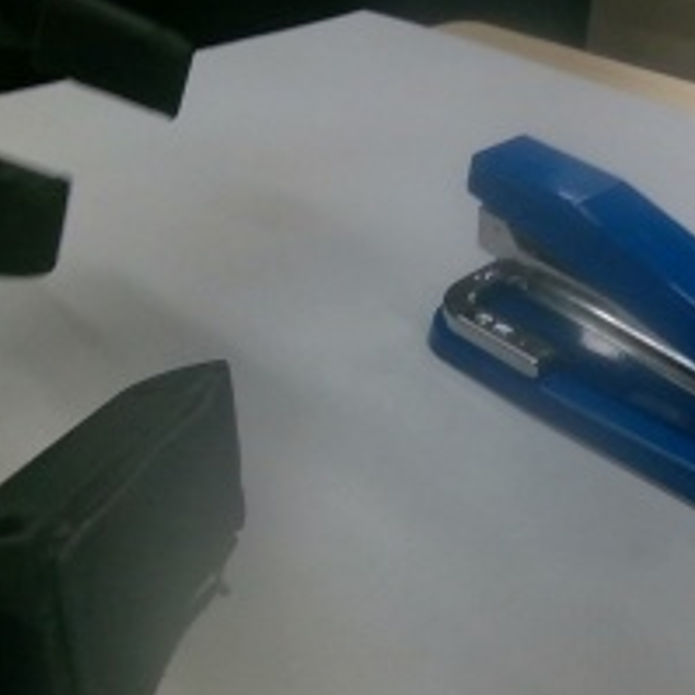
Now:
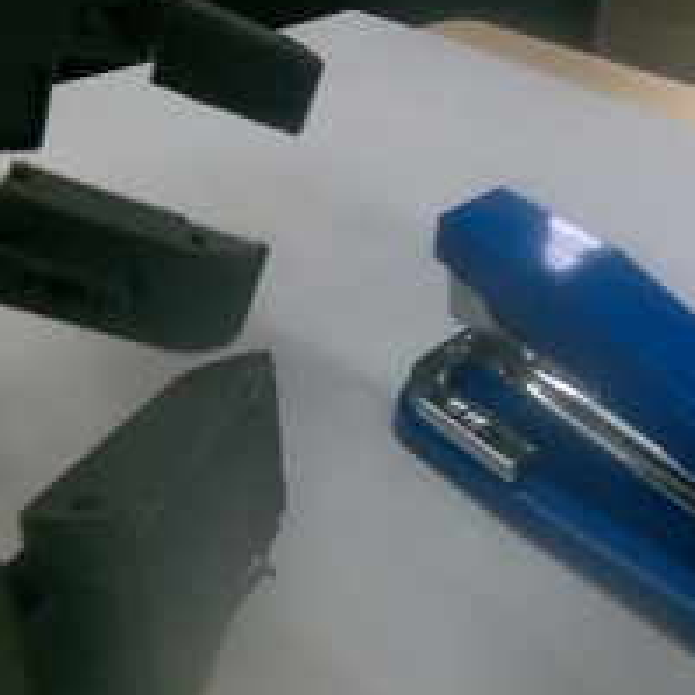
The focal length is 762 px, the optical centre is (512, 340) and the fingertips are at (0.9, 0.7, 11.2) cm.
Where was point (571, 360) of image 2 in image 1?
[585, 272]
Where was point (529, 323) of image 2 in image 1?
[548, 243]
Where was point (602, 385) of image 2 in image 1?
[612, 292]
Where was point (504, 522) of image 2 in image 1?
[528, 412]
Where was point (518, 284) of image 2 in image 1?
[539, 209]
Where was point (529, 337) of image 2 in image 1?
[548, 256]
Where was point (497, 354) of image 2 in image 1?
[520, 273]
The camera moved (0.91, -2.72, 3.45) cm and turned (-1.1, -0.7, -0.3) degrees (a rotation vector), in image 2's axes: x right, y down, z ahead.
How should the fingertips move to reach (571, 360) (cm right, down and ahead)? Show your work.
Match in image 1: (585, 272)
Lens distortion: small
Corrected for the turn = (585, 272) rotated by (1.1, 0.7, 0.3) degrees = (595, 258)
Parallax in y = 258 - 360 = -102 px
Pixels from centre = 258 - 340 = -82 px
Depth = (focal length · move down - pixels from centre · move ahead) / parallax = (762 · (-2.72) - (-82) · 3.45) / (-102) = (-2072.64 - (-282.9)) / (-102) = -1789.74 / (-102) = 17.5 cm
Right of the camera = (x - centre x) · depth / focal length = (571 - 512) · 17.5 / 762 = 1.4 cm
Down from the camera = (y - centre y) · depth / focal length = (360 - 340) · 17.5 / 762 = 0.5 cm
From the fingertips = (right, down, depth) - fingertips = (1.4, 0.5, 17.5) - (0.9, 0.7, 11.2) = (0.5, -0.2, 6.3) cm
Between the fingers? no
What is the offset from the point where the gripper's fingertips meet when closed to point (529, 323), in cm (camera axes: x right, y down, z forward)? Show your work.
Match in image 1: (548, 243)
Lens distortion: small
Corrected for the turn = (548, 243) rotated by (1.1, 0.7, 0.3) degrees = (558, 228)
Parallax in y = 228 - 323 = -95 px
Pixels from centre = 228 - 340 = -112 px
Depth = (focal length · move down - pixels from centre · move ahead) / parallax = (762 · (-2.72) - (-112) · 3.45) / (-95) = (-2072.64 - (-386.4)) / (-95) = -1686.24 / (-95) = 17.7 cm
Right of the camera = (x - centre x) · depth / focal length = (529 - 512) · 17.7 / 762 = 0.4 cm
Down from the camera = (y - centre y) · depth / focal length = (323 - 340) · 17.7 / 762 = -0.4 cm
From the fingertips = (right, down, depth) - fingertips = (0.4, -0.4, 17.7) - (0.9, 0.7, 11.2) = (-0.5, -1.1, 6.5) cm
Between the fingers? no
